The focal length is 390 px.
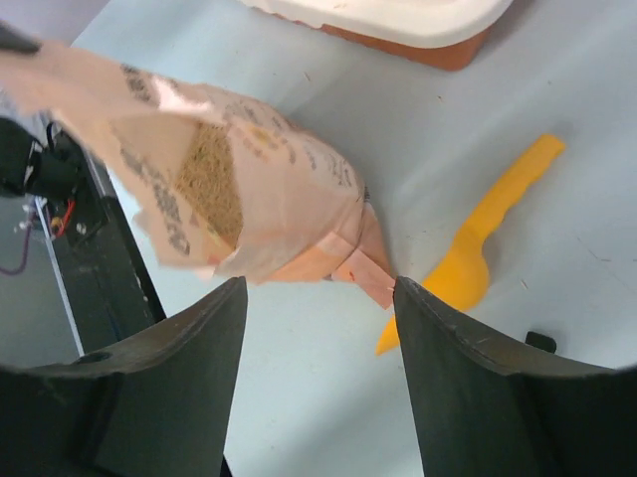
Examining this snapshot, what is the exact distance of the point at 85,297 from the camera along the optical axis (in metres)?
0.517

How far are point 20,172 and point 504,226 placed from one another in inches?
21.75

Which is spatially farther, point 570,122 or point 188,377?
point 570,122

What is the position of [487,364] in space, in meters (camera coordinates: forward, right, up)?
(0.070, 0.030, -0.022)

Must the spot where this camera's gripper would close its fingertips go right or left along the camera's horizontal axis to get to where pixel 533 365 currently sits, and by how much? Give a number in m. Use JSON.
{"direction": "right", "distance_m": 0.038}

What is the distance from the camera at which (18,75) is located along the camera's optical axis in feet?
0.643

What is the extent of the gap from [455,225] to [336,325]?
0.147m

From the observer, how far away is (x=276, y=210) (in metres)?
0.231

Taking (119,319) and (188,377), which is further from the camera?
(119,319)

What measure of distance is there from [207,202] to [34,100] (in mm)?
97

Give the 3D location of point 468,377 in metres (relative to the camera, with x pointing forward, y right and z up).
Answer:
(0.075, 0.028, -0.026)

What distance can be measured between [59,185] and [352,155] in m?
0.418

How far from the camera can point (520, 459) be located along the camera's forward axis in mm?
61

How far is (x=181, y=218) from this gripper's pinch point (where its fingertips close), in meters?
0.097

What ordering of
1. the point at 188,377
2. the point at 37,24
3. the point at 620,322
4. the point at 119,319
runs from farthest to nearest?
the point at 37,24 → the point at 119,319 → the point at 620,322 → the point at 188,377

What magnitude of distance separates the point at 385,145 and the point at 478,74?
110mm

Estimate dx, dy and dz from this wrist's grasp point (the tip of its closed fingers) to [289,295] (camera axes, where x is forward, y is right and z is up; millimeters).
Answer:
(258, -34, -40)

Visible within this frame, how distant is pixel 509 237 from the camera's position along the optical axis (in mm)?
335

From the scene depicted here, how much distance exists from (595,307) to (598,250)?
0.148ft

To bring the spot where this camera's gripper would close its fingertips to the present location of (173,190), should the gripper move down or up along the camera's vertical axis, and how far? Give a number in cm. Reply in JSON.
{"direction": "up", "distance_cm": 4.4}

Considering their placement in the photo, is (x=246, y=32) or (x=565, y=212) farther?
(x=246, y=32)

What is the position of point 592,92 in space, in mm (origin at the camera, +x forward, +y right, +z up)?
(330, 231, 127)

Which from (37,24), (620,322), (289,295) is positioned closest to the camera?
(620,322)

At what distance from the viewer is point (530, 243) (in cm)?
32.8

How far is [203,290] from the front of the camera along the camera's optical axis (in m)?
0.452

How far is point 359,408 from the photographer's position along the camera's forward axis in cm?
35.8

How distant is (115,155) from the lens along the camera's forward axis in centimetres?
19.5
